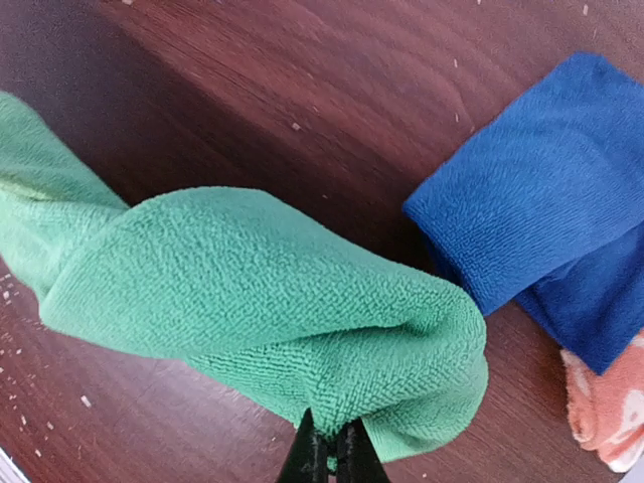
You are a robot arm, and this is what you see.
Side of the blue towel at pixel <530, 216> with respect to the end effector: left or right?
Confirmed: right.
Side of the green cloth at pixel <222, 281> with respect to the end effector: left or right?
Confirmed: left.
Side of the orange patterned towel at pixel <605, 403> with respect to the end effector: left or right?
Confirmed: right.
